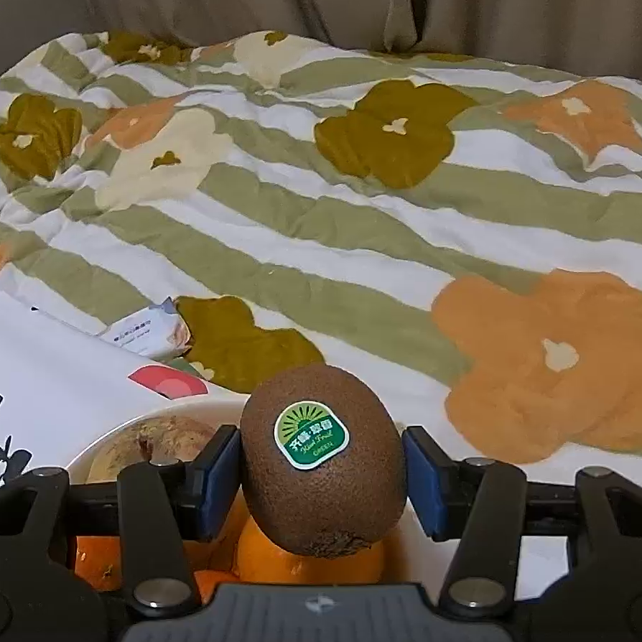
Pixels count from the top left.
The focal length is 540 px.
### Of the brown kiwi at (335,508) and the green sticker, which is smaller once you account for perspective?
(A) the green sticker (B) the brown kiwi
A

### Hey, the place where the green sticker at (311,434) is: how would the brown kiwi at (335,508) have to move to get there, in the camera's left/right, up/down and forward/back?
0.6cm to the left / 1.7cm up / 0.6cm forward

